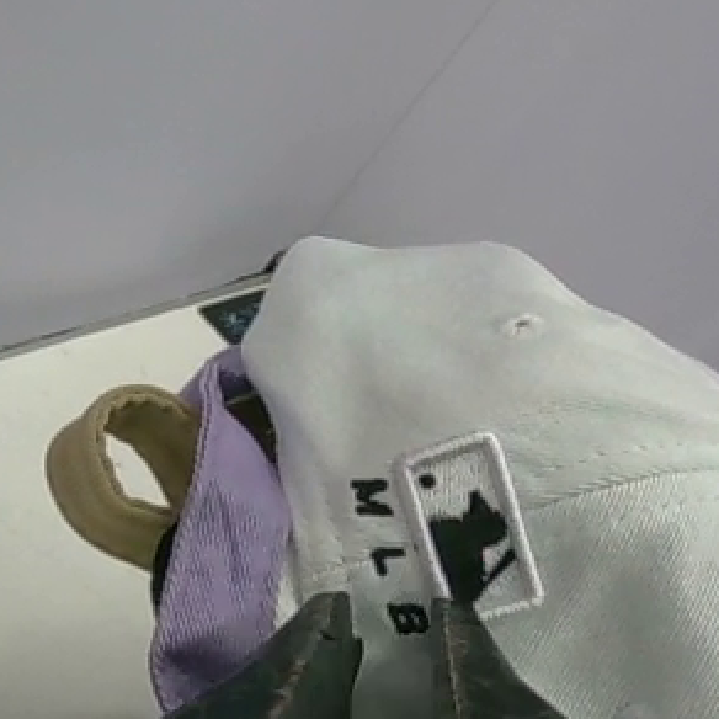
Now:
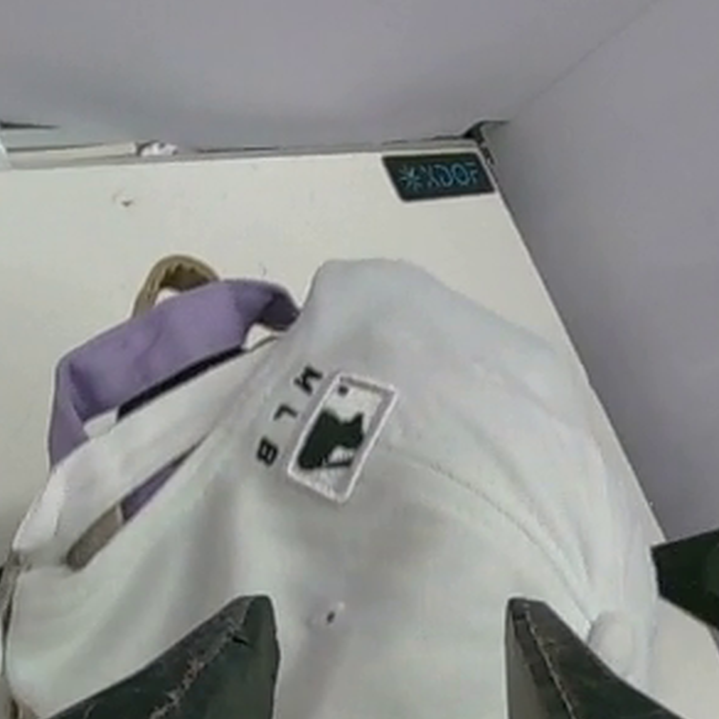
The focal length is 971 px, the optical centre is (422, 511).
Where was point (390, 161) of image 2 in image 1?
[207, 311]
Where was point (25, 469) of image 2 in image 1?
out of view
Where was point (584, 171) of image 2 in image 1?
hidden
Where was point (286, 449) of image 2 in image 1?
moved
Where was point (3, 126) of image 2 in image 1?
out of view
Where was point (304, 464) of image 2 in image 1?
moved
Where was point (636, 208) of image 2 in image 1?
hidden
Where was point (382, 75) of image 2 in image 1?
[178, 219]
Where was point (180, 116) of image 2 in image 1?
out of view
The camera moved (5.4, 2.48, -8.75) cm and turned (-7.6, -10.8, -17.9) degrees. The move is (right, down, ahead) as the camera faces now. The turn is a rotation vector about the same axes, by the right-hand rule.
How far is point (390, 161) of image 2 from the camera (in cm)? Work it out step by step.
In image 1: (207, 311)
Lens distortion: small
Corrected for the turn = (207, 311) rotated by (7.6, 10.8, 17.9) degrees = (479, 149)
Parallax in x = 479 - 390 = 89 px
Pixels from centre = 479 - 422 = 57 px
Depth = (focal length * move right - pixels from centre * move ahead) / parallax = (971 * 5.4 - 57 * (-8.75)) / 89 = (5243.4 - (-498.75)) / 89 = 5742.15 / 89 = 64.5 cm
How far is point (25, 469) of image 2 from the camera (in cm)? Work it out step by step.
In image 1: out of view, so can't triangulate
Depth by eye ~ 41.2 cm
